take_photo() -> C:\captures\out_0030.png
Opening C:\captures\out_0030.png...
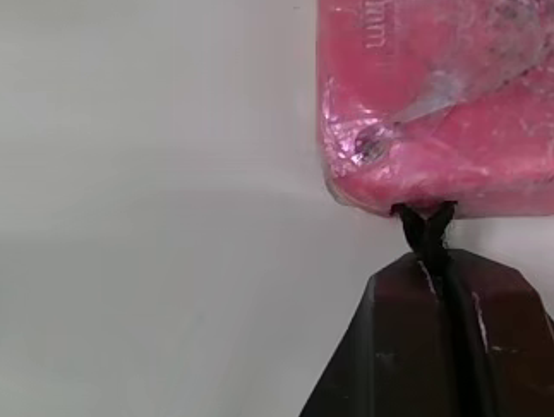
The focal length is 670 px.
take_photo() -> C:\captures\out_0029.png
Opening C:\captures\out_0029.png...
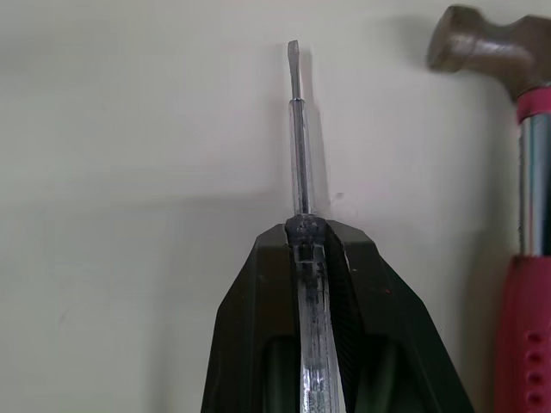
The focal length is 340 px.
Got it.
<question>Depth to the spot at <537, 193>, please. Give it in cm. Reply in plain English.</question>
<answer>The scene depth at the spot at <537, 193> is 9.6 cm.</answer>
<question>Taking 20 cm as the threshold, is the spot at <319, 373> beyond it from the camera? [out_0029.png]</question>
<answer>no</answer>
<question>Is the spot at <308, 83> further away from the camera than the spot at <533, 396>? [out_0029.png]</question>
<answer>yes</answer>
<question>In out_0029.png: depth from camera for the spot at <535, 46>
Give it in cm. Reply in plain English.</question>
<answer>Looking through the camera, the spot at <535, 46> is about 10.6 cm away.</answer>
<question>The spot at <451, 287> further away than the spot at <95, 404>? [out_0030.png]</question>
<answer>no</answer>
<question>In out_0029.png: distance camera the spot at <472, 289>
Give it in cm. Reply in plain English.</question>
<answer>The depth of the spot at <472, 289> is 10.4 cm.</answer>
